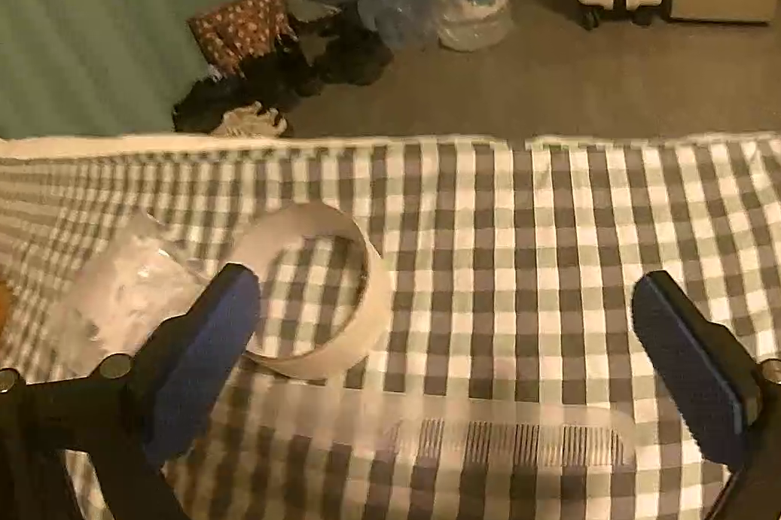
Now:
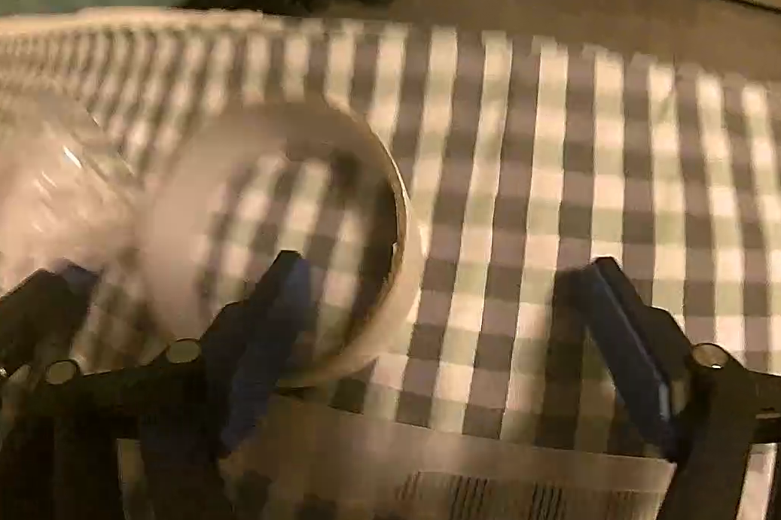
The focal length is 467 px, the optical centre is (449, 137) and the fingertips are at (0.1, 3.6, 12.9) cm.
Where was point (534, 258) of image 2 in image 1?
[461, 285]
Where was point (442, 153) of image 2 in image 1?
[399, 227]
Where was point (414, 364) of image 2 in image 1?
[391, 355]
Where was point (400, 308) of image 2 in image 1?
[372, 321]
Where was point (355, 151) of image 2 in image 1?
[344, 232]
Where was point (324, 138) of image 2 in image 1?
[326, 226]
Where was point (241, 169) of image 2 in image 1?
[274, 251]
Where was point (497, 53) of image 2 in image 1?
[429, 156]
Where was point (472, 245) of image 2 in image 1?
[422, 281]
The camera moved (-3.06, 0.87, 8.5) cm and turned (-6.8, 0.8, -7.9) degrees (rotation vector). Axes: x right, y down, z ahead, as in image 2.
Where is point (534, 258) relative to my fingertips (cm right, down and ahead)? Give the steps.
Match in image 1: (461, 285)
Lens distortion: small
Without the rotation = (461, 285) rotated by (6.8, -0.8, 7.9) degrees = (438, 226)
Shift in x = 438 − 534 = -96 px
Pixels from centre = 438 − 449 = -11 px
Depth = (focal length × move right − pixels from centre × move ahead) / shift = (467 × (-3.06) − (-11) × 8.5) / (-96) = (-1429.02 − (-93.5)) / (-96) = -1335.52 / (-96) = 13.9 cm
Right of the camera ≈ 2.6 cm
Down from the camera ≈ 3.8 cm
Offset = (right, down, depth) − fingertips = (2.6, 3.8, 13.9) − (0.1, 3.6, 12.9) = (2.5, 0.2, 1.0) cm
Between the fingers? maybe
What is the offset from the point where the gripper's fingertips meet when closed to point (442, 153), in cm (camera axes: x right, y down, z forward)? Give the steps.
Match in image 1: (399, 227)
Lens distortion: small
Without the rotation = (399, 227) rotated by (6.8, -0.8, 7.9) degrees = (385, 163)
Shift in x = 385 − 442 = -57 px
Pixels from centre = 385 − 449 = -64 px
Depth = (focal length × move right − pixels from centre × move ahead) / shift = (467 × (-3.06) − (-64) × 8.5) / (-57) = (-1429.02 − (-544)) / (-57) = -885.02 / (-57) = 15.5 cm
Right of the camera = (x − centre x) × depth / focal length = (442 − 449) × 15.5 / 467 = -0.2 cm
Down from the camera = (y − centre y) × depth / focal length = (153 − 137) × 15.5 / 467 = 0.5 cm
Offset = (right, down, depth) − fingertips = (-0.2, 0.5, 15.5) − (0.1, 3.6, 12.9) = (-0.3, -3.1, 2.6) cm
Between the fingers? no
